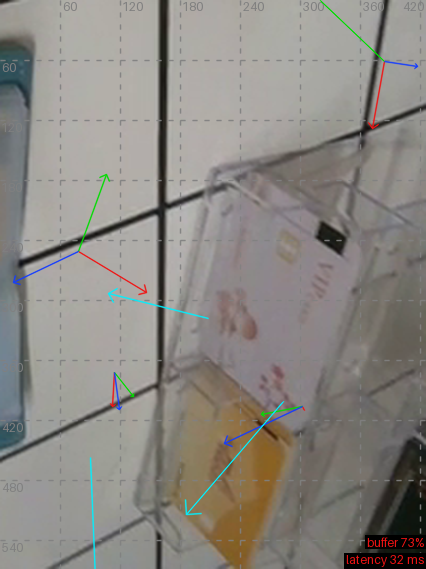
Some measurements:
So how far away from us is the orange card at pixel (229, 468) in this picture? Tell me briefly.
Depth: 38.9 centimeters.
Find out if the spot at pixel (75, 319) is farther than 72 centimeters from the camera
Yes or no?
No.
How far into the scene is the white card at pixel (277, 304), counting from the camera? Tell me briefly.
Roughly 33.6 centimeters.
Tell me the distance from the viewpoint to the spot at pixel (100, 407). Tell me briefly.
Looks like 36.6 centimeters.
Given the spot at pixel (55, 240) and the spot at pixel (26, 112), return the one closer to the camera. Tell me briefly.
It looks like the spot at pixel (26, 112) is nearer.
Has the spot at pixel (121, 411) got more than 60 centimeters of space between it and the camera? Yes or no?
No.
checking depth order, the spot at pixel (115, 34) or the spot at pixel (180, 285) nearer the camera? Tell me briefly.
It looks like the spot at pixel (115, 34) is nearer.
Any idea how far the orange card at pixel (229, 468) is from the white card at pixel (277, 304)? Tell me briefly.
My estimate is 9.1 centimeters.
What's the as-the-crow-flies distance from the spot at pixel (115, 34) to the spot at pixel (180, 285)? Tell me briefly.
Looks like 12.5 centimeters.
